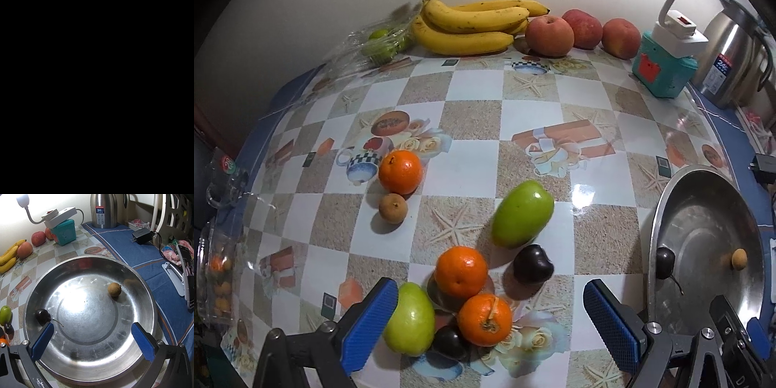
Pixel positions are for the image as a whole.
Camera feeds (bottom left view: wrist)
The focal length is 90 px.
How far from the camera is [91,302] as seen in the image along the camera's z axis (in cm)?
17.1

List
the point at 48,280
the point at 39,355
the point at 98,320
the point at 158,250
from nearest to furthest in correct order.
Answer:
the point at 39,355
the point at 98,320
the point at 48,280
the point at 158,250

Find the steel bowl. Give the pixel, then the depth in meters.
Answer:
(86,257), 0.190 meters

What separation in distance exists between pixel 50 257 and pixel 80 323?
0.23 m

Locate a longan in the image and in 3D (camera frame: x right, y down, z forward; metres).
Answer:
(114, 289), at (0.031, -0.002, 0.156)

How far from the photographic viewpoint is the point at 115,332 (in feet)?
0.46

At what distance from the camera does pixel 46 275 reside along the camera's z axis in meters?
0.17

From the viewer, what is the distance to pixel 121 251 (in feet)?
0.82

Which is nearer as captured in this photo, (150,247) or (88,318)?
(88,318)

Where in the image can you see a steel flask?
(103, 210)

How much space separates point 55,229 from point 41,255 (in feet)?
0.35

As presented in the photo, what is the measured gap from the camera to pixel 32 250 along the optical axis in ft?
1.02

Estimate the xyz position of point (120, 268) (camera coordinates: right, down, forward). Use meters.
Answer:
(0.049, -0.046, 0.178)

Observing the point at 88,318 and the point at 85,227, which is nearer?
the point at 88,318

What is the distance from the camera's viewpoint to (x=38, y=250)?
29.7 centimetres

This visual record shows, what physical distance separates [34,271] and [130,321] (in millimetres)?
285

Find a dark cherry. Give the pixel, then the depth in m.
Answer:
[41,316], 0.140 m

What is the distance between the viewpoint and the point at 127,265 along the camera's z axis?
17.1 centimetres

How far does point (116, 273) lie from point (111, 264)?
23mm

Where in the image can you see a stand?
(175, 279)

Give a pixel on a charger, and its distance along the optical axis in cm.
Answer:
(142,235), 24.5 cm

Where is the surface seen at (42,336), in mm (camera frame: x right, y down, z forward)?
(-53, 44, 70)

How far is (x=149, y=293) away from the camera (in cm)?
13.7
